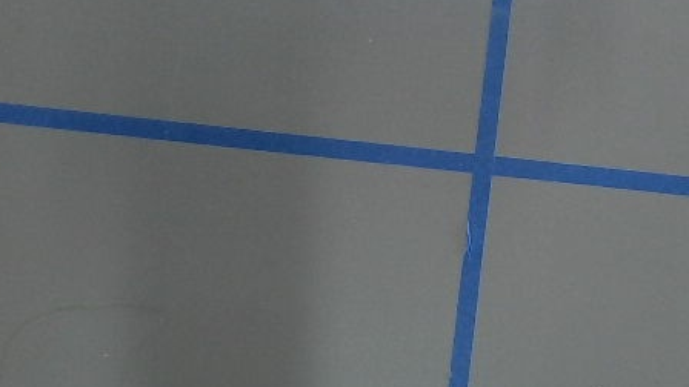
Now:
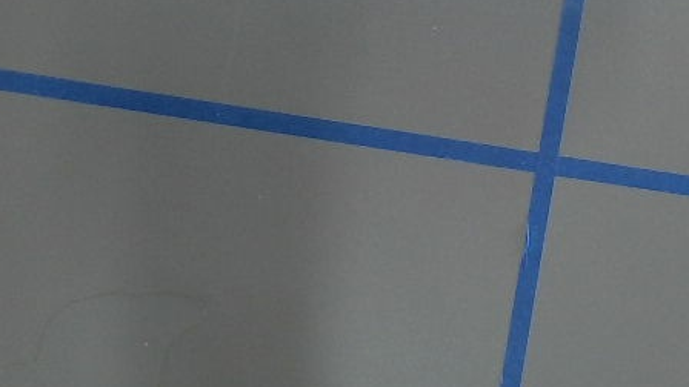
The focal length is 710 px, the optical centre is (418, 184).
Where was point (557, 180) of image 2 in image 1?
[494, 179]
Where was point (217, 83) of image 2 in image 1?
[163, 101]
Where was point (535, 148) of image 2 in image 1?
[472, 149]
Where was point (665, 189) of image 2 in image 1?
[598, 183]
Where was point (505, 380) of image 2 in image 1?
[453, 374]
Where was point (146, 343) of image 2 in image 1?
[105, 354]
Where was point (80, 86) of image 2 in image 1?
[32, 110]
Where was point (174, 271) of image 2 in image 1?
[129, 283]
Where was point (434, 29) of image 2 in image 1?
[369, 41]
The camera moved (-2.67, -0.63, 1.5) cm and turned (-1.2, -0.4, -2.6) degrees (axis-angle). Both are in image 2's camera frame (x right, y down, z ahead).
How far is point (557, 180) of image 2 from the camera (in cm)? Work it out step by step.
Same point in image 1: (494, 179)
Lens distortion: small
With the camera's turn undone = (494, 179) rotated by (1.2, 0.4, 2.6) degrees = (500, 168)
Shift in x = 500 - 557 = -57 px
Pixels from centre = 500 - 418 = 82 px
Depth = (focal length * move right - pixels from centre * move ahead) / shift = (710 * (-2.67) - 82 * 1.5) / (-57) = (-1895.7 - 123) / (-57) = -2018.7 / (-57) = 35.4 cm
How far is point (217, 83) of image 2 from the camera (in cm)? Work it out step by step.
Same point in image 1: (163, 101)
Lens distortion: small
With the camera's turn undone = (163, 101) rotated by (1.2, 0.4, 2.6) degrees = (172, 75)
Shift in x = 172 - 217 = -45 px
Pixels from centre = 172 - 418 = -246 px
Depth = (focal length * move right - pixels from centre * move ahead) / shift = (710 * (-2.67) - (-246) * 1.5) / (-45) = (-1895.7 - (-369)) / (-45) = -1526.7 / (-45) = 33.9 cm
